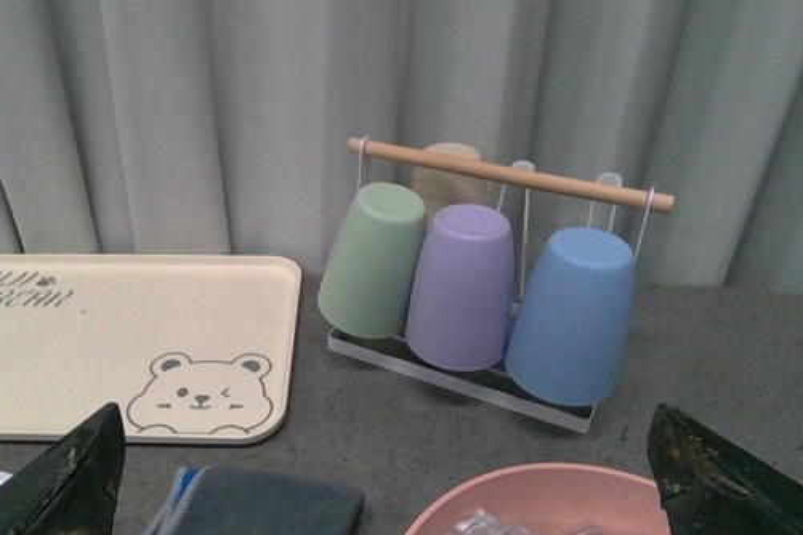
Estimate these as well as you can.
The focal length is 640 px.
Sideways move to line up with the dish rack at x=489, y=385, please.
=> right: 12.4cm
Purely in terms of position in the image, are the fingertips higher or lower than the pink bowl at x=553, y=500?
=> higher
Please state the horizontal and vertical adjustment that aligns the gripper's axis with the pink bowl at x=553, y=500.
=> right: 11.3cm, down: 19.8cm
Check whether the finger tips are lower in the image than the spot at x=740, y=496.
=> no
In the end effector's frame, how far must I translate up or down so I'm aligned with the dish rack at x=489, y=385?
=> down: 25.7cm
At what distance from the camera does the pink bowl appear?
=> 33.2cm
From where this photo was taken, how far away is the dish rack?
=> 50.3cm
